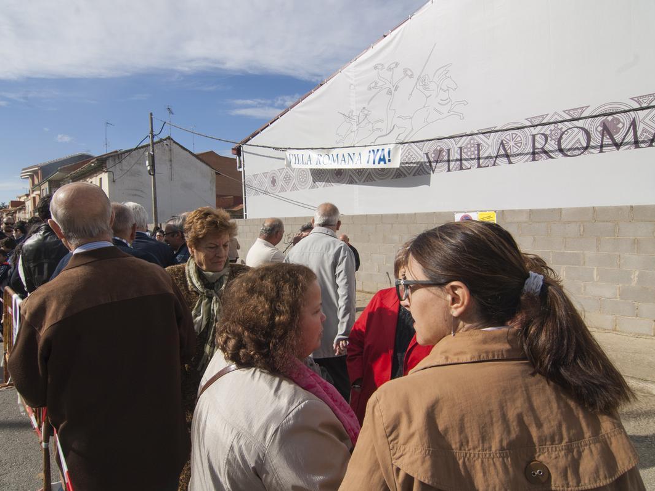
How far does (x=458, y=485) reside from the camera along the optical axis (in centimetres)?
91

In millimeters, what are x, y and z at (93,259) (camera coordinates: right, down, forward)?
(-964, 58, 1814)

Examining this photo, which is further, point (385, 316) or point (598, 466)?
point (385, 316)

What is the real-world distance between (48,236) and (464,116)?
7132 mm

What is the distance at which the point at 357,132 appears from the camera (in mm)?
10241

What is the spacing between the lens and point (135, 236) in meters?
3.79

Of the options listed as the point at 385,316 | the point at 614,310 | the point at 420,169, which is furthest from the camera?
the point at 420,169

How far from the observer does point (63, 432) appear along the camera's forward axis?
1.75 metres

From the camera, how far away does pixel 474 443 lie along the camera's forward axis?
93 centimetres

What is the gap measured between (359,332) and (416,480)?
6.11ft

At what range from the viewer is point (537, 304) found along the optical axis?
114 centimetres

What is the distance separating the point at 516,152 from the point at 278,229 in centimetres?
495

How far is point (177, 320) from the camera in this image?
2.07 metres

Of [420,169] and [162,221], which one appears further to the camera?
[162,221]

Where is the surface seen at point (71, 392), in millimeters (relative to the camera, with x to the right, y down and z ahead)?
(-1004, 577, 1720)

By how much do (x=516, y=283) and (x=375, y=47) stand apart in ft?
31.9

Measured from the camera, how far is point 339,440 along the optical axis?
51.6 inches

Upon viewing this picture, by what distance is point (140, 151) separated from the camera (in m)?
30.4

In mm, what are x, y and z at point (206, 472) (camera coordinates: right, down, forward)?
(-352, 662, 1287)

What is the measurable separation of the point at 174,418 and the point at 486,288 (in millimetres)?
1499

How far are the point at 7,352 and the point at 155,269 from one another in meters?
2.76

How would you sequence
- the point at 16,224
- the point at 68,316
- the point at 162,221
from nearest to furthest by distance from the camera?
the point at 68,316, the point at 16,224, the point at 162,221

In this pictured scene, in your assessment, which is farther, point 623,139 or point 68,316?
point 623,139
